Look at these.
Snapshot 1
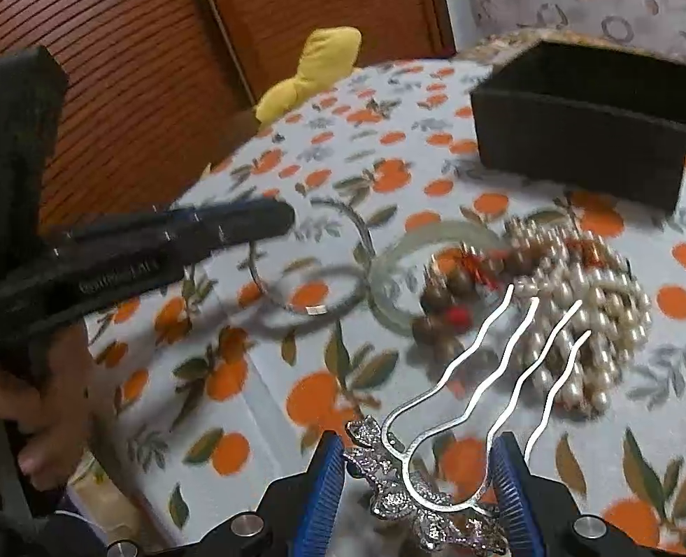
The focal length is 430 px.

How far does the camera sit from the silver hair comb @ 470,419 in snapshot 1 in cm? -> 15.4
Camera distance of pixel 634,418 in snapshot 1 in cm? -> 12.8
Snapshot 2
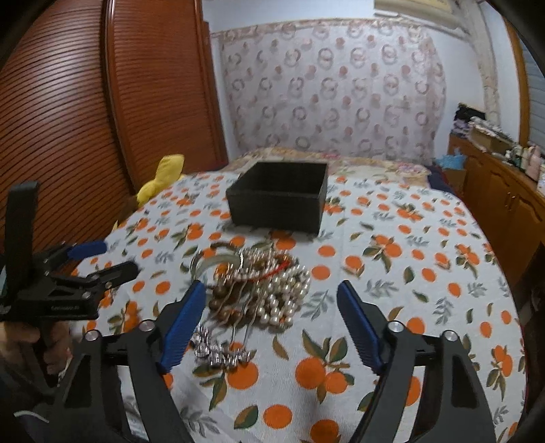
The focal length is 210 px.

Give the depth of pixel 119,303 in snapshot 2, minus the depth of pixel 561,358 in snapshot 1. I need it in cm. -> 6.0
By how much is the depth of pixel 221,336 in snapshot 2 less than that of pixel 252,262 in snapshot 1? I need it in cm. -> 10.2
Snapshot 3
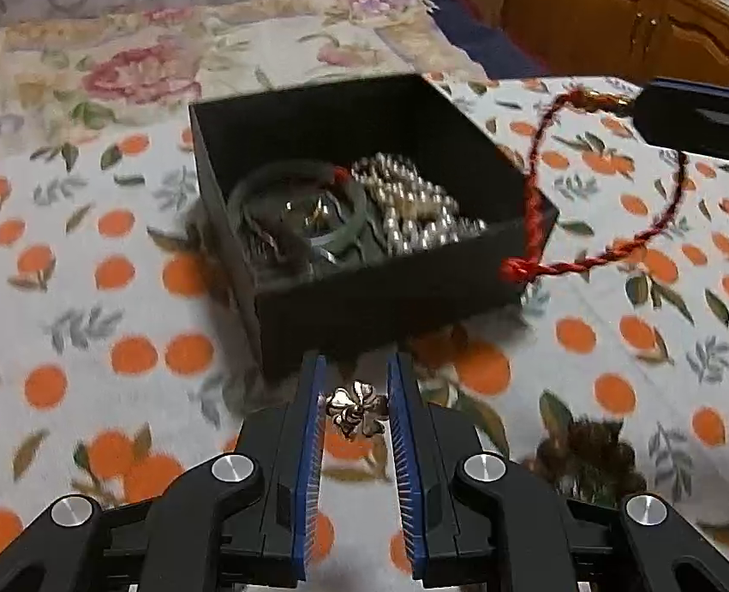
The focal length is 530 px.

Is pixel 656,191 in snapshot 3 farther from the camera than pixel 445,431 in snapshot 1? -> yes
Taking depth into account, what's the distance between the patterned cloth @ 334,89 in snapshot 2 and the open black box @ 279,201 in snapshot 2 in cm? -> 200.4
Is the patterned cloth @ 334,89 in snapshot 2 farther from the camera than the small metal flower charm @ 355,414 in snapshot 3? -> yes
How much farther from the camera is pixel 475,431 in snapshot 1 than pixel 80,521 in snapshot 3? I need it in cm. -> 8.4
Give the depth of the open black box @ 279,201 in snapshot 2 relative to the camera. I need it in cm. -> 26.1
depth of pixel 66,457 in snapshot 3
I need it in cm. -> 17.3
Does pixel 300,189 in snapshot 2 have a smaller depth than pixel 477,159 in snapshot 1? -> no
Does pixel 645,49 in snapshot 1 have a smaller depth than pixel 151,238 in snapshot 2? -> no
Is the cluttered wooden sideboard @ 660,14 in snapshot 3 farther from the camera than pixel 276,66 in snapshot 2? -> no
